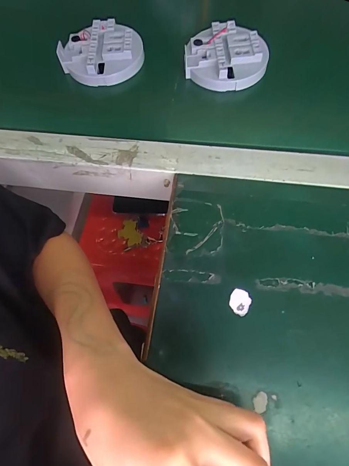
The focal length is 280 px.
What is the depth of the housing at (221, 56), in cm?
36.1
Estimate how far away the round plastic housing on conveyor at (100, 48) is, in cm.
37.5
